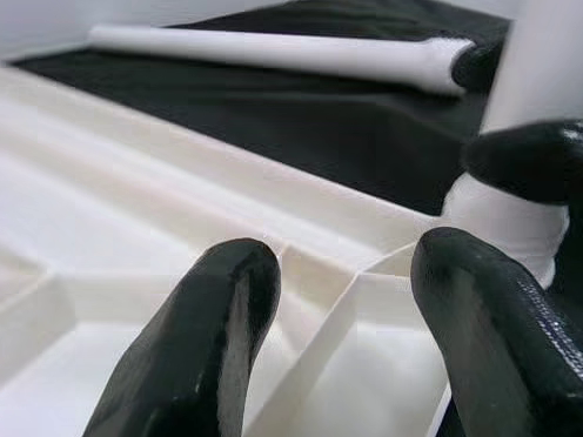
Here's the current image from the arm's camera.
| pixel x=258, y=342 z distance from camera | 9.6 centimetres |
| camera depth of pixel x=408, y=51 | 38.9 centimetres |
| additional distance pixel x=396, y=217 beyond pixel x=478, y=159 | 9.0 centimetres |
